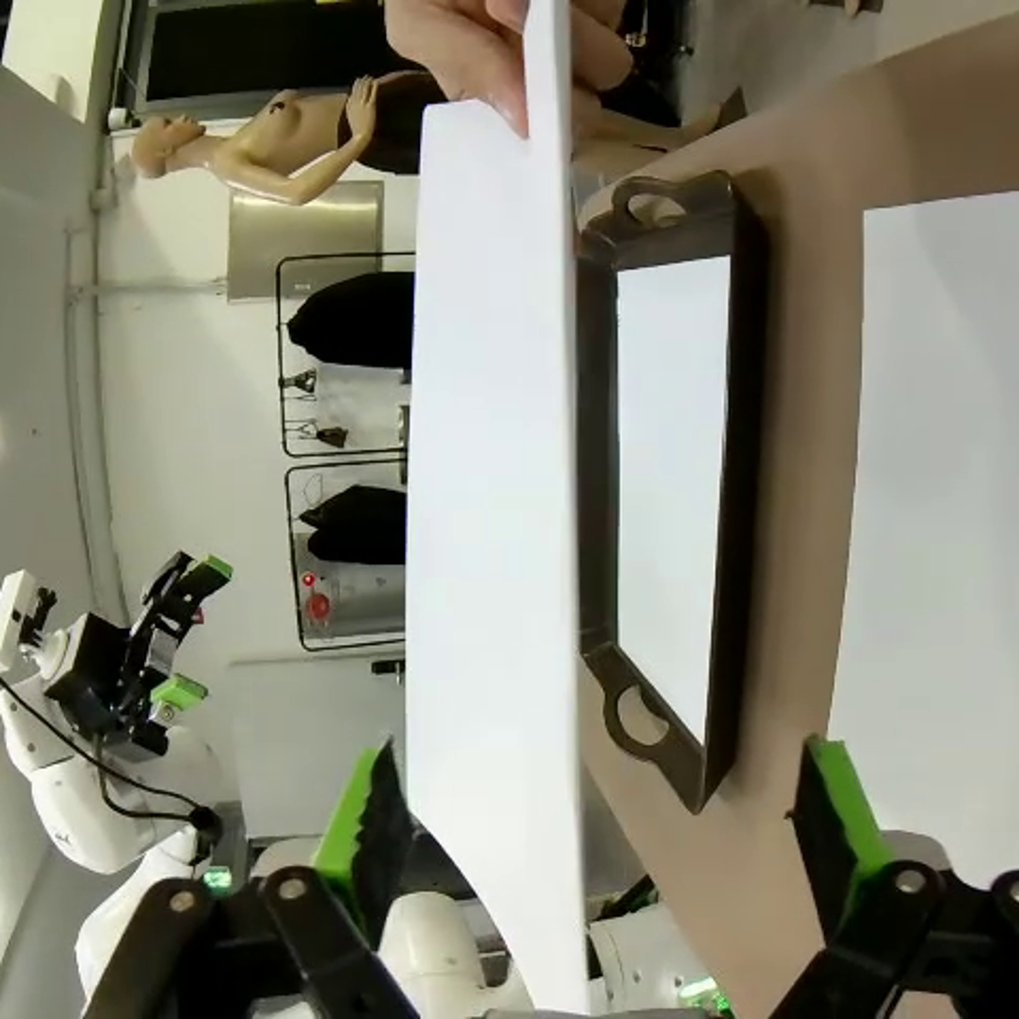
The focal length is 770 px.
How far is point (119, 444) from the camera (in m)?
3.55
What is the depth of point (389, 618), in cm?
415.7
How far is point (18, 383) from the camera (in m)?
2.64
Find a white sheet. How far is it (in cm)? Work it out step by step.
Pixel: (671, 306)
Endpoints: (674, 264), (674, 710)
Apparent size = 710 - 264 = 446 px
True size ~ 31.8 cm
Depth = focal length * true size / apparent size = 770 * 31.8 / 446 = 54.9 cm
